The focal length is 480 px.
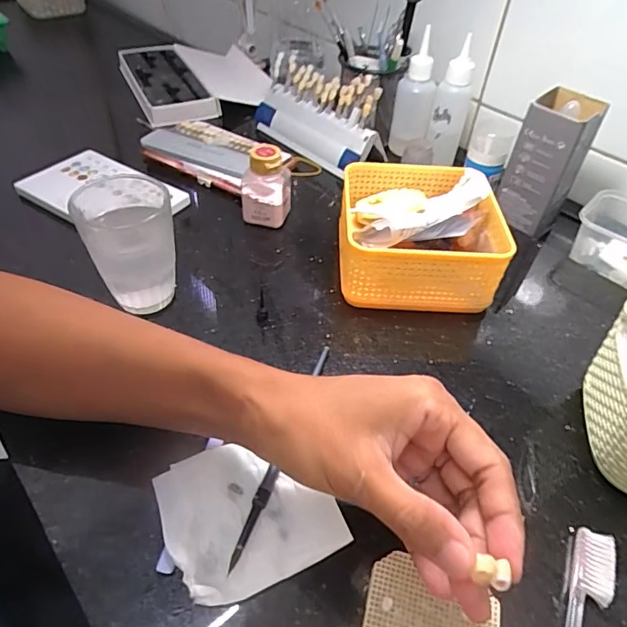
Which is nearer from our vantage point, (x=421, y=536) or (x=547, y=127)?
(x=421, y=536)

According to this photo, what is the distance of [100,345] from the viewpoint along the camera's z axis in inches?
10.26

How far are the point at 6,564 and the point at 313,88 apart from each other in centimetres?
60.9

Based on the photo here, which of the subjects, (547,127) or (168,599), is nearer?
(168,599)

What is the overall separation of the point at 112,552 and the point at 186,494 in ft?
0.157

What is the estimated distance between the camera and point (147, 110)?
60.5 cm

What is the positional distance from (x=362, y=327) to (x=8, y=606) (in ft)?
1.373

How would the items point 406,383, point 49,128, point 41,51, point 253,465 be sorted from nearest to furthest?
point 406,383, point 253,465, point 49,128, point 41,51

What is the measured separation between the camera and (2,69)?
93.9 centimetres

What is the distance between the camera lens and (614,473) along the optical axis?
294 millimetres

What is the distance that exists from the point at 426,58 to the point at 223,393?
0.499m

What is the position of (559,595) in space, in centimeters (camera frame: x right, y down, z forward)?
(13.4, 15.4, 26.1)

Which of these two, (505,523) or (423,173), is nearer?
(505,523)

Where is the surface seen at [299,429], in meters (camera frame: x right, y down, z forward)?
(-0.006, 0.052, 0.216)

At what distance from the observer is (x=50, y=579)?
462mm

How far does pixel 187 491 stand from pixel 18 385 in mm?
116

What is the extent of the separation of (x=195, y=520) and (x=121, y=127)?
1.172m

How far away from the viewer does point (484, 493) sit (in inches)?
8.14

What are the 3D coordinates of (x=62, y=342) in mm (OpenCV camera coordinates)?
(-138, 16, 263)

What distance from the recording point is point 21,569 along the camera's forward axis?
464 millimetres

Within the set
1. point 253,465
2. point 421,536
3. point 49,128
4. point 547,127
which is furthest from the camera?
point 49,128

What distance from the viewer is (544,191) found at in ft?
1.501

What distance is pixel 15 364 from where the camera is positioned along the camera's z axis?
270 millimetres
